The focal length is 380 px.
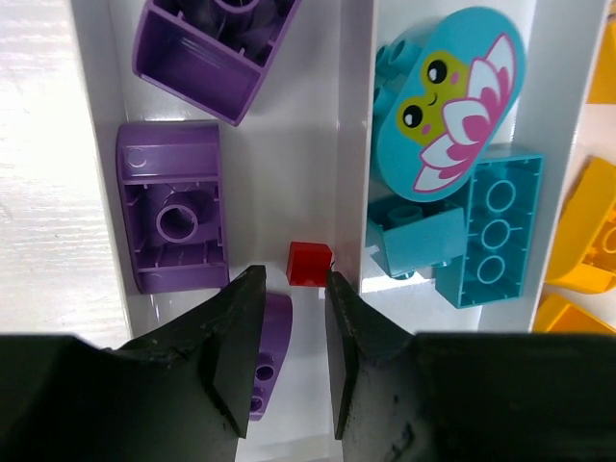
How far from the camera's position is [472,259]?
15.8cm

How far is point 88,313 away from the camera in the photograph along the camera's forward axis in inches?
6.04

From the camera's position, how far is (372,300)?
177 millimetres

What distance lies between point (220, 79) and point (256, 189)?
46 millimetres

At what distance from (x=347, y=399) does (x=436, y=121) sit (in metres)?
0.09

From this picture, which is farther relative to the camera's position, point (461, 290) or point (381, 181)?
point (461, 290)

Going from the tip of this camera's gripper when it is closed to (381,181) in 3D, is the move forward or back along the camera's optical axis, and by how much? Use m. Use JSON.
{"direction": "back", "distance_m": 0.020}

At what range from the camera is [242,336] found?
109mm

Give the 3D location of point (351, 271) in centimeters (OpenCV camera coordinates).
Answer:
(1.7, 1.4, 14.5)

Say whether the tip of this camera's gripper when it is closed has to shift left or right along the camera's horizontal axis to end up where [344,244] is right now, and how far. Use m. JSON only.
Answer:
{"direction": "right", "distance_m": 0.020}

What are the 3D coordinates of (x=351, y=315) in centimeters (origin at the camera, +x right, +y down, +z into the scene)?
(1.1, 2.0, 9.5)

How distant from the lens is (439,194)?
0.430 ft

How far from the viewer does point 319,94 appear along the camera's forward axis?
0.465ft

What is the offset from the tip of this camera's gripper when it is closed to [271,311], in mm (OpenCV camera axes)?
(-9, 15, 8)

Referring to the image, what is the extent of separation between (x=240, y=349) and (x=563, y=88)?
147 mm

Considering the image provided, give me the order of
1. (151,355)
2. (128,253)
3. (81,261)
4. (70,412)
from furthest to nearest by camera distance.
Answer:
1. (81,261)
2. (128,253)
3. (151,355)
4. (70,412)

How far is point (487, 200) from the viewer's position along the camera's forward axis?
0.15 metres

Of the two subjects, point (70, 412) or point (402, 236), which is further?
point (402, 236)

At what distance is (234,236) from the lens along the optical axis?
153mm

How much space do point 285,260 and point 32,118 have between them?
0.10m

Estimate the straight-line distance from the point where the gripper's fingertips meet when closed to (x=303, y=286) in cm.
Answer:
1.0

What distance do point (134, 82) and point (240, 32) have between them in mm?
40

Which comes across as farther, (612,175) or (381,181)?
(612,175)

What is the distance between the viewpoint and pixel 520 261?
0.523ft

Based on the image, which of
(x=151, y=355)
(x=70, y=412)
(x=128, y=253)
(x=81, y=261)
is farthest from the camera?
(x=81, y=261)

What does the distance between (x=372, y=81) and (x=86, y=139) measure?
100 millimetres

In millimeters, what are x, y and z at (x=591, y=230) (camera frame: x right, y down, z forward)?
(125, -2, 164)
